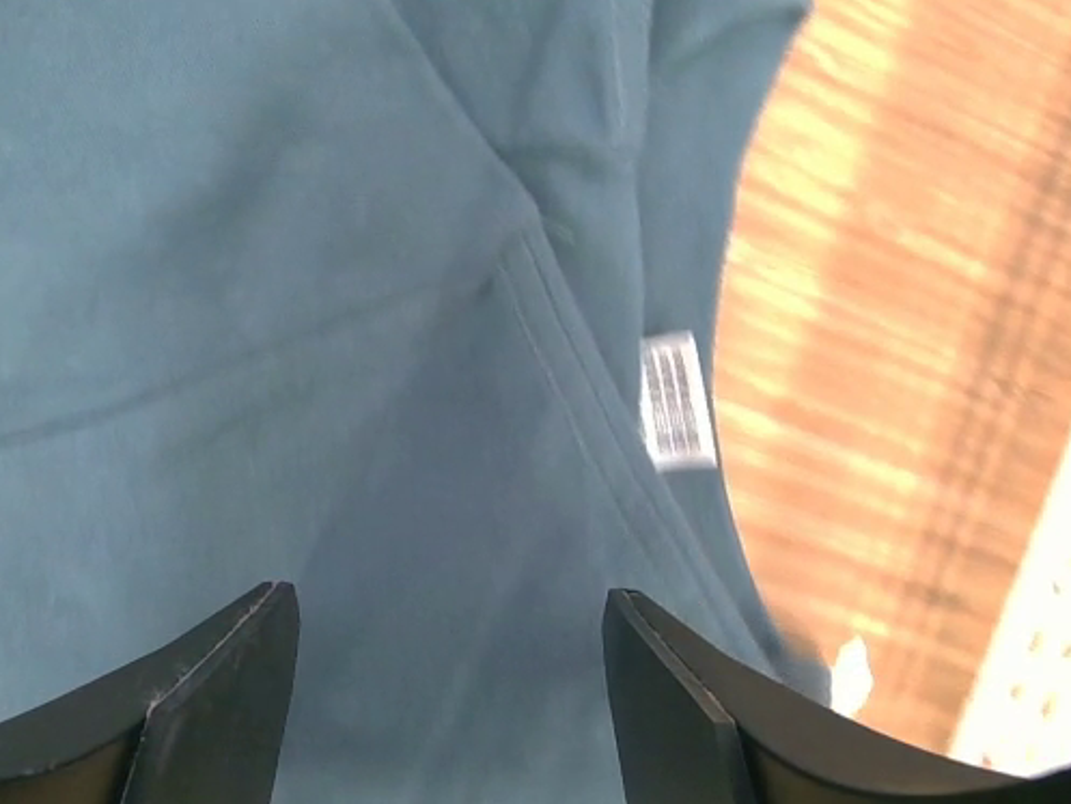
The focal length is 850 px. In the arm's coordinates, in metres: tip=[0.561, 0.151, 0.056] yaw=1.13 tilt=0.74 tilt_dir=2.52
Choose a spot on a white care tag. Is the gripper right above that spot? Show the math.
White care tag: at (675, 414)
Spot straight below the gripper: (430, 579)
Gap right in the picture: about 0.051 m
Gap up in the picture: about 0.033 m
Picture right, in the arm's axes = (cos(yaw), sin(yaw)) = (cos(1.13), sin(1.13)) = (0.427, 0.904)
Picture up, in the arm's axes = (-sin(yaw), cos(yaw)) = (-0.904, 0.427)
Move = gap right * picture right + gap up * picture up = 0.051 * (0.427, 0.904) + 0.033 * (-0.904, 0.427) = (-0.008, 0.060) m
Goal = tip + move = (0.561, 0.151) + (-0.008, 0.060) = (0.553, 0.211) m
Length of the move = sqrt((-0.008)^2 + 0.060^2) = 0.061 m
Lined up (within 0.02 m)? 0.061 >= 0.02, so no
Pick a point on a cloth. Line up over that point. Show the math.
Cloth: at (182, 296)
Spot straight below the gripper: (430, 579)
Gap right in the picture: about -0.046 m
Gap up in the picture: about 0.055 m
Picture right, in the arm's axes = (cos(yaw), sin(yaw)) = (cos(1.13), sin(1.13)) = (0.427, 0.904)
Picture up, in the arm's axes = (-sin(yaw), cos(yaw)) = (-0.904, 0.427)
Move = gap right * picture right + gap up * picture up = -0.046 * (0.427, 0.904) + 0.055 * (-0.904, 0.427) = (-0.069, -0.018) m
Goal = tip + move = (0.561, 0.151) + (-0.069, -0.018) = (0.492, 0.133) m
Length of the move = sqrt((-0.069)^2 + (-0.018)^2) = 0.071 m
Lined up before the move (within 0.02 m)? 0.071 >= 0.02, so no
